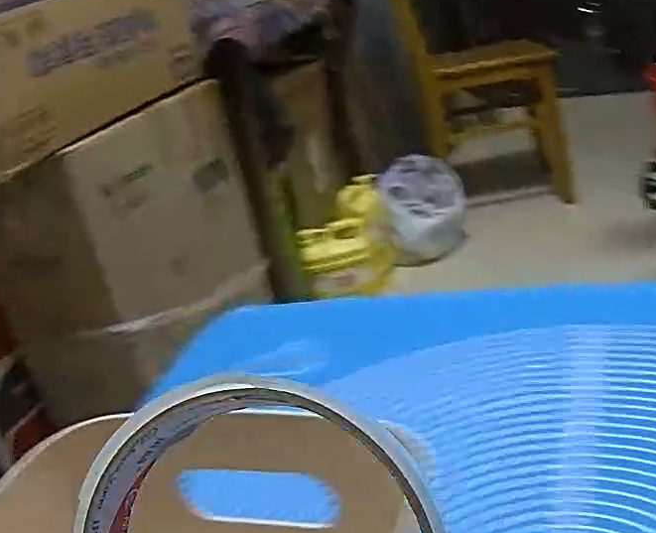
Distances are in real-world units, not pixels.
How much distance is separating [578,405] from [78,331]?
2.591 feet

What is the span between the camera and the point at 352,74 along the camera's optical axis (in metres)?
1.963

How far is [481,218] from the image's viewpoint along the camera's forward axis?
2041 millimetres

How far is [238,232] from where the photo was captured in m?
1.278

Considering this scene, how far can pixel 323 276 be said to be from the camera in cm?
155.9

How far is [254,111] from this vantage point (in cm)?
134.6

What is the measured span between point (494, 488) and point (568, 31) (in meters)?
2.932

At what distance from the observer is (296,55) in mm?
1657

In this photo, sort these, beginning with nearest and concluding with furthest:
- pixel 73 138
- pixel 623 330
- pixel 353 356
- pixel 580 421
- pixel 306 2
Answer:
pixel 580 421 < pixel 623 330 < pixel 353 356 < pixel 73 138 < pixel 306 2

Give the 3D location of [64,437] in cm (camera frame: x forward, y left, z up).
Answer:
(33.2, 12.7, -7.6)

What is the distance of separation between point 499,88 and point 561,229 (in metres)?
0.594

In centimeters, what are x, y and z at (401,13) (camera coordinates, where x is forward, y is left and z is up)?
(192.7, -17.6, 68.8)

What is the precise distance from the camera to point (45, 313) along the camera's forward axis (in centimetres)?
105.0

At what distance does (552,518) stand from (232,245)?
0.954 metres

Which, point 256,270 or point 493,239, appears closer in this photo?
point 256,270

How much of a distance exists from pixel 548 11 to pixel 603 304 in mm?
2715

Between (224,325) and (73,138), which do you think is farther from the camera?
(73,138)

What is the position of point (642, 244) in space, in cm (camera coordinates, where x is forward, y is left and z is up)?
(167.1, -74.4, 6.9)

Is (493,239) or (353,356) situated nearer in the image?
(353,356)

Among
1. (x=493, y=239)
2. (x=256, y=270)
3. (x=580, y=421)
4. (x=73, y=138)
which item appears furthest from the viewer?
(x=493, y=239)

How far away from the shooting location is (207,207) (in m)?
1.193

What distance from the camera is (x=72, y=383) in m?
1.101

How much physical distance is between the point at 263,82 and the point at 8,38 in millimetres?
671
